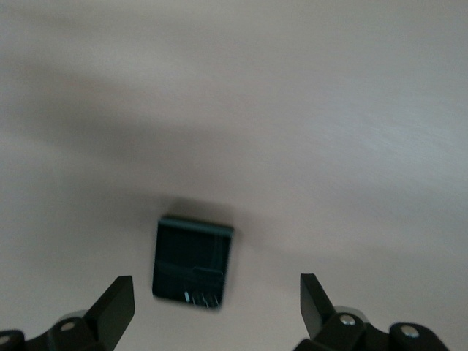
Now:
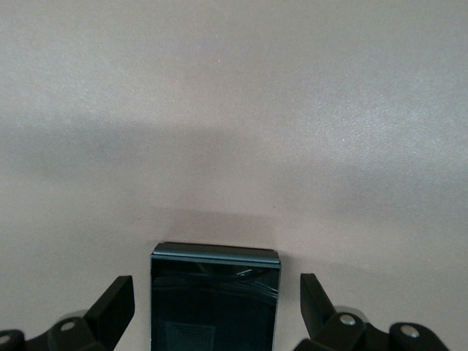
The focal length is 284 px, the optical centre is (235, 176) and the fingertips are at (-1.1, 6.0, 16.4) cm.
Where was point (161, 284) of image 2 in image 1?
[164, 241]
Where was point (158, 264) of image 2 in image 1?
[163, 228]
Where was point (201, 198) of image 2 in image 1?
[202, 186]
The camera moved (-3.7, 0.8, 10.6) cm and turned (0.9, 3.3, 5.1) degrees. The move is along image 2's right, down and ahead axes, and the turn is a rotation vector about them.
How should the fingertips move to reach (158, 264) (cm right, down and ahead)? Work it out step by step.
Match in image 1: (163, 228)
Lens distortion: small, but the point shifts too little to triangulate reliably
Estimated depth ≈ 15.2 cm
Right of the camera = (x − centre x) × depth / focal length = (158 − 235) × 15.2 / 284 = -4.1 cm
Down from the camera = (y − centre y) × depth / focal length = (264 − 176) × 15.2 / 284 = 4.7 cm
Offset = (right, down, depth) − fingertips = (-4.1, 4.7, 15.2) − (-1.1, 6.0, 16.4) = (-3.0, -1.3, -1.2) cm
Between the fingers? maybe
